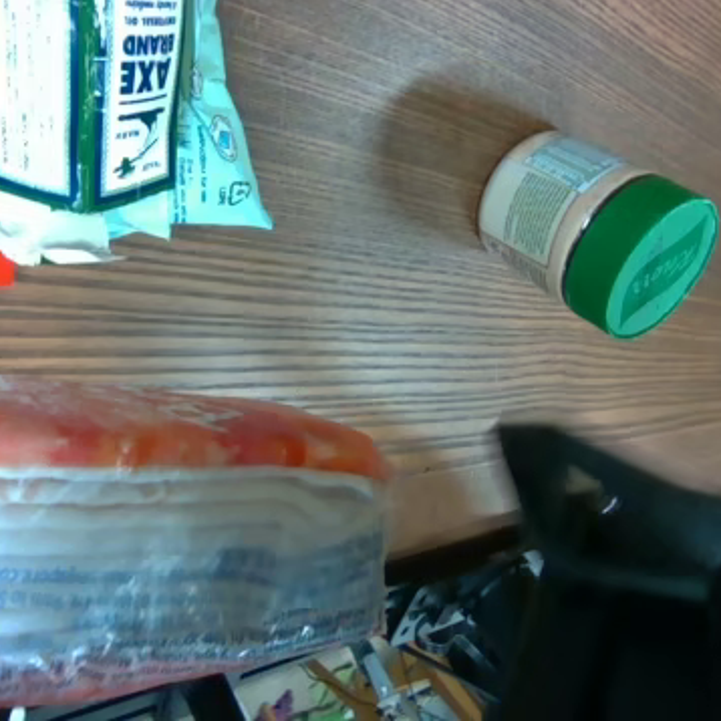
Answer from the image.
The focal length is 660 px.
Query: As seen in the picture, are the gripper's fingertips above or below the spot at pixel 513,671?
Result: Above
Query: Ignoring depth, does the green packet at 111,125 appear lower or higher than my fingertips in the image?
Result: Higher
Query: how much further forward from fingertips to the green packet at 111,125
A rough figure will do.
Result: Around 0.07 meters
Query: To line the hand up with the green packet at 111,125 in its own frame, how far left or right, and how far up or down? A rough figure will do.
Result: Left by 0.05 meters; up by 0.06 meters
